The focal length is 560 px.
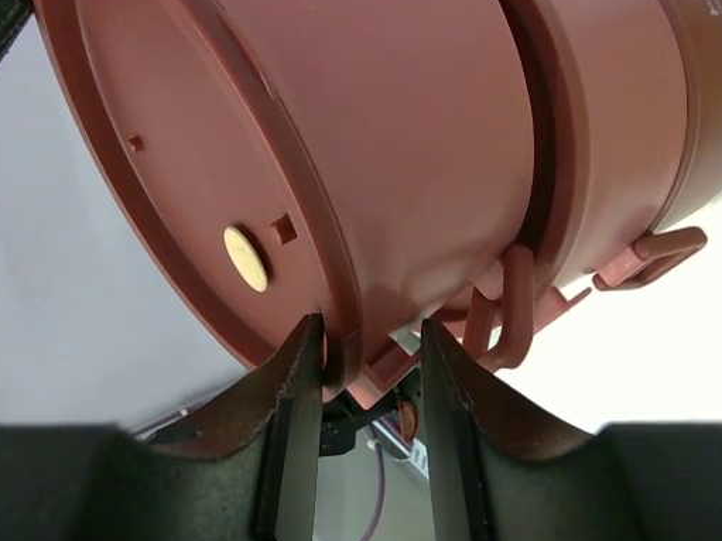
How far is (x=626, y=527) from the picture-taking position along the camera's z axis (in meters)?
0.032

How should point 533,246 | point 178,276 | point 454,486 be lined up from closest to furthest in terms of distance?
point 454,486 < point 533,246 < point 178,276

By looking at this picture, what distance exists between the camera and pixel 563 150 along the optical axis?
147 millimetres

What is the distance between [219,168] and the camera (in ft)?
0.578

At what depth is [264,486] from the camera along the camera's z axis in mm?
63

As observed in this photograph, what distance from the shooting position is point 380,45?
111mm

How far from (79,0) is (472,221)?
0.134 m

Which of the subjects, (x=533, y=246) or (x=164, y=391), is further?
(x=164, y=391)

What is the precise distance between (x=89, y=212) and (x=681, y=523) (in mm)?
654

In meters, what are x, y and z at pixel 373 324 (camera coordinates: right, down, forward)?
(0.003, 0.013, 0.130)

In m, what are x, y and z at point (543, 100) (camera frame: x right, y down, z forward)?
(0.049, -0.046, 0.147)

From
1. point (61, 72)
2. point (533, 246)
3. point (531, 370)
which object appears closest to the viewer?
point (533, 246)

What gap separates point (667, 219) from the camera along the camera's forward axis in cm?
20.8

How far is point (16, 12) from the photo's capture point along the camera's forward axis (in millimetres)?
162

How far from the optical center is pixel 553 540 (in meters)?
0.045

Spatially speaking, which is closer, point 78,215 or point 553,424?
point 553,424

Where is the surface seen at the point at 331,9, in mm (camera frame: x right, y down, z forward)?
(-6, -51, 106)

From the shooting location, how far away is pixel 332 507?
0.753 meters

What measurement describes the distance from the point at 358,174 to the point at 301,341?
1.57 inches

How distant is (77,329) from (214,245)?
537 millimetres

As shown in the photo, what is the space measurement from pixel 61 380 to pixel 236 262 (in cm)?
58.8

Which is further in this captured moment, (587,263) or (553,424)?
(587,263)

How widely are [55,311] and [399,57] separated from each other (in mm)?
629
